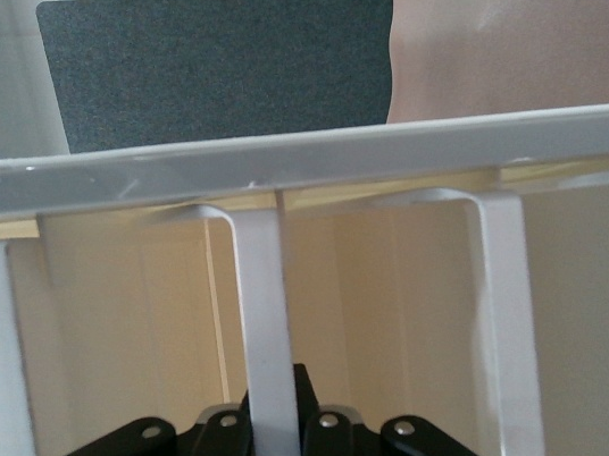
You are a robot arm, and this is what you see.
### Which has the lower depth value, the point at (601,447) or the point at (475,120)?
point at (475,120)

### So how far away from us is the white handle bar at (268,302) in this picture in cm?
11.3

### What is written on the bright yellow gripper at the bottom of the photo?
The gripper is black, not yellow.

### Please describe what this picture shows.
The picture shows a pale rail with flat uprights below it, in front of beige surfaces, with a dark blue-grey panel and a pinkish surface above and a black gripper at the bottom edge.

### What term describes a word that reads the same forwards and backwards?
Such a word is called a palindrome.

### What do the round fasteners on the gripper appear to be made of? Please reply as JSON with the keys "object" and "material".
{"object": "round fasteners", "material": "metal"}

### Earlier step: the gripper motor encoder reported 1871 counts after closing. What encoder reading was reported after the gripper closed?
1871 counts

